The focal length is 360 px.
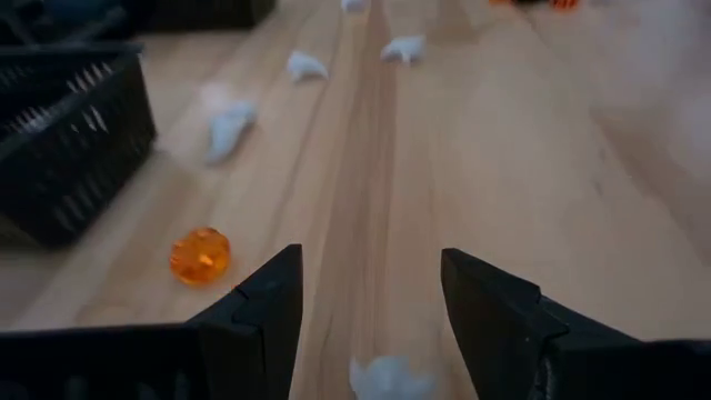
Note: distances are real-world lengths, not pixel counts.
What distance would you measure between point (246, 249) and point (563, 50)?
26.0 centimetres

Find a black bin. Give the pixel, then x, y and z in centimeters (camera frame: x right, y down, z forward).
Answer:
(67,145), at (-11.9, -2.4, 14.6)

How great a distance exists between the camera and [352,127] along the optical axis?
21.3 centimetres

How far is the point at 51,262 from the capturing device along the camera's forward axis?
158 millimetres

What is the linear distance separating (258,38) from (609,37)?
0.293 m

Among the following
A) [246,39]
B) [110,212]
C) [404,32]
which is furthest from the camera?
[246,39]

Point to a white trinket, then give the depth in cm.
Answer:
(387, 378), 11.1 cm

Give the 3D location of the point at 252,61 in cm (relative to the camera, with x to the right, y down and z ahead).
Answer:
(-8.8, -11.8, 29.8)

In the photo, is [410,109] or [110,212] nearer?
[110,212]

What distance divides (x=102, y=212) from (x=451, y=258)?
172 mm

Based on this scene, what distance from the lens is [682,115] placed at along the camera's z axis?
0.193 meters

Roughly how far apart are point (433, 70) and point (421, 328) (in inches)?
7.67

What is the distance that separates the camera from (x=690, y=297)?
12.1cm

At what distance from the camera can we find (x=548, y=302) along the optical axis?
0.239 feet

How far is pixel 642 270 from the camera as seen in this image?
0.130 m

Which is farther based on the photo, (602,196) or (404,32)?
(404,32)

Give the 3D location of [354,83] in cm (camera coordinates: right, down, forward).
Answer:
(-0.2, -8.4, 25.2)

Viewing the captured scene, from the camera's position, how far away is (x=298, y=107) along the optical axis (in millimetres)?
236

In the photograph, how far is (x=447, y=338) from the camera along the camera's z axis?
11.9cm
